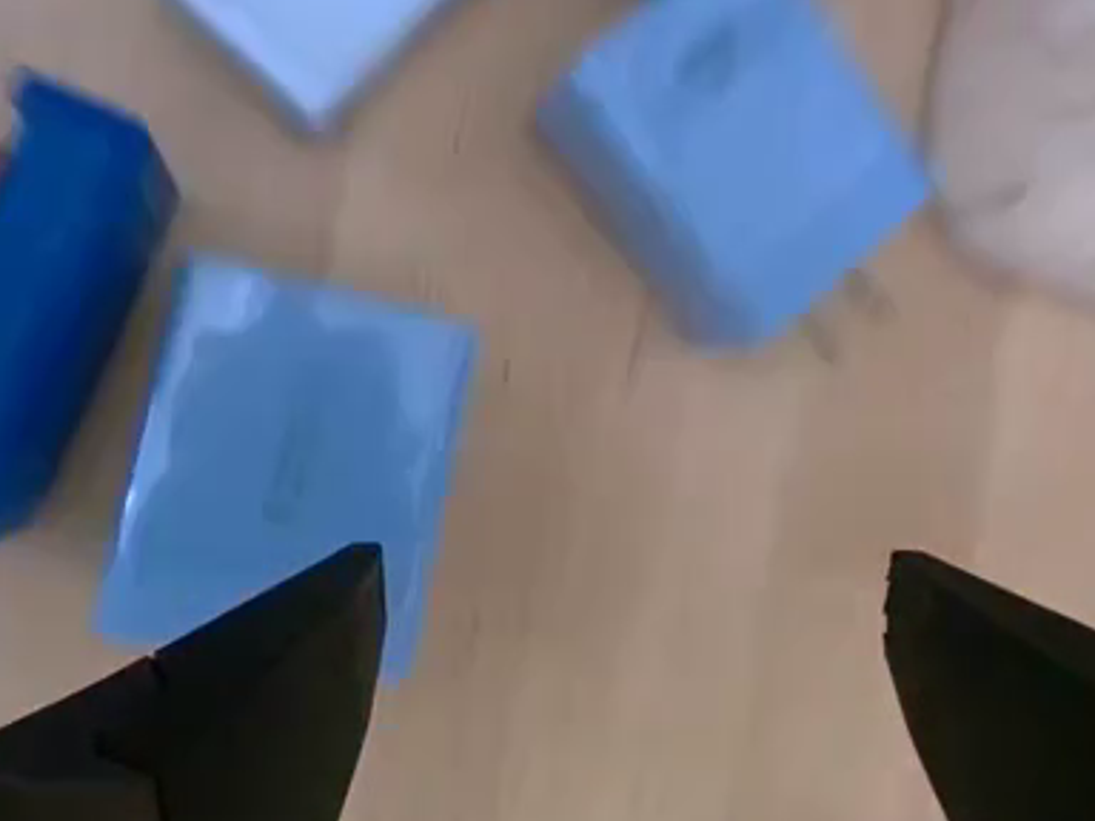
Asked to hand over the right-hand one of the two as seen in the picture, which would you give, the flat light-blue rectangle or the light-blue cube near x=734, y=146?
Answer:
The light-blue cube.
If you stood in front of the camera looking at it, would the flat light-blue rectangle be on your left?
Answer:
No.
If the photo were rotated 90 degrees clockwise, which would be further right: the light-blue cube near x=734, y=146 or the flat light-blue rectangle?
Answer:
The light-blue cube.
